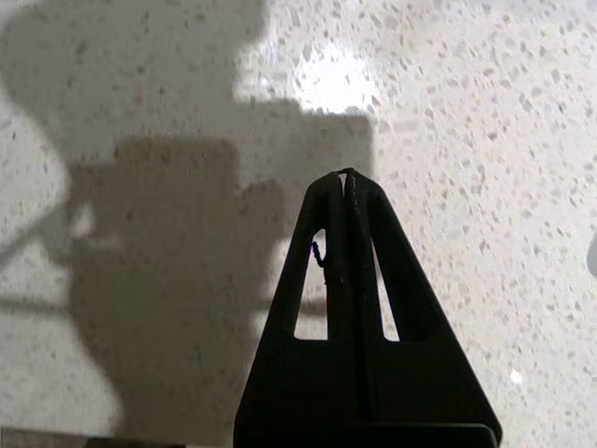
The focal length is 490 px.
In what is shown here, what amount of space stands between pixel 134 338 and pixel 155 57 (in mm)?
132

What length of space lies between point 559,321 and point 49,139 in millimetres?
258

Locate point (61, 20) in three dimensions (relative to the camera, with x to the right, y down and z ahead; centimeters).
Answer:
(-9.3, -8.0, 19.0)

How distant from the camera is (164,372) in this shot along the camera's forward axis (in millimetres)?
246

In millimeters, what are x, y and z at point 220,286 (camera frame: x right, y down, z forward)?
(-37, 30, 232)

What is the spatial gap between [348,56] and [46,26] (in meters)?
0.120

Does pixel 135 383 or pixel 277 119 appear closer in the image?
pixel 277 119

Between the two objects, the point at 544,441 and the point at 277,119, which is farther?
the point at 544,441

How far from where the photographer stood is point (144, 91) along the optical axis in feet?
0.659

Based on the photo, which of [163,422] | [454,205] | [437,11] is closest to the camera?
[437,11]

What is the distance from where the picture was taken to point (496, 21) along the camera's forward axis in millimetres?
200

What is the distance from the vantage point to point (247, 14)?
193 mm

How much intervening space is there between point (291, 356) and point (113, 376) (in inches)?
7.64

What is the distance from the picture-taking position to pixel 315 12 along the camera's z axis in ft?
0.637

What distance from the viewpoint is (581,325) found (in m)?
0.251

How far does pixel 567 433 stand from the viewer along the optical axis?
27.4cm

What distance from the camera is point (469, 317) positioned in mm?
245

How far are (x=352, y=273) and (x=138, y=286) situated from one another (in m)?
0.158

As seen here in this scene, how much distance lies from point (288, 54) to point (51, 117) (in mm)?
102

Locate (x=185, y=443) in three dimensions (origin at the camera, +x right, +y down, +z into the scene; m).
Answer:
(-0.060, 0.116, 0.262)

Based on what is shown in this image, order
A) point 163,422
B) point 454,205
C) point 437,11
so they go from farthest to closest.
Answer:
1. point 163,422
2. point 454,205
3. point 437,11

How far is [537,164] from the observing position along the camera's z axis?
0.222 m
